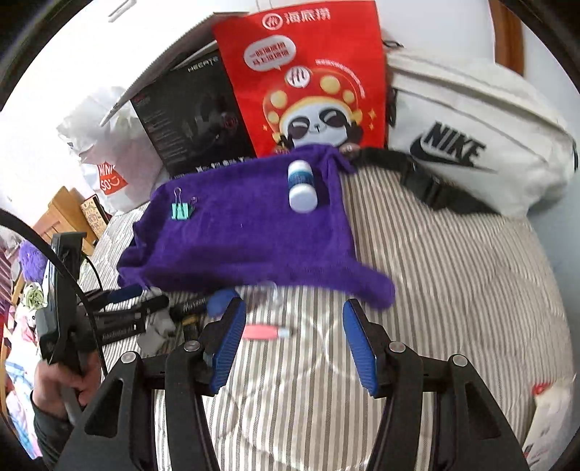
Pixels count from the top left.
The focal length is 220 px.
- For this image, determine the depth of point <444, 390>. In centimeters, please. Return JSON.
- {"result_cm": 5.2}
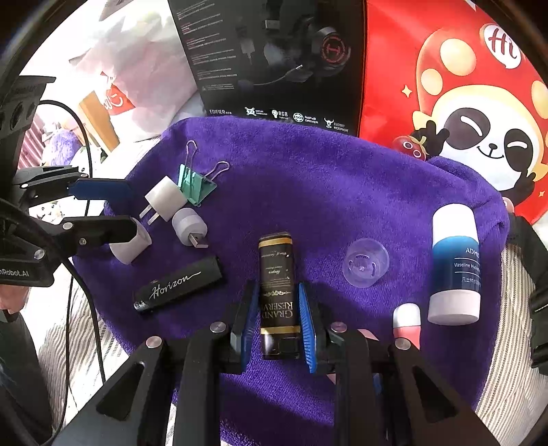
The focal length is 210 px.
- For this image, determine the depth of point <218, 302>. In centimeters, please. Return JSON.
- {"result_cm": 13.0}
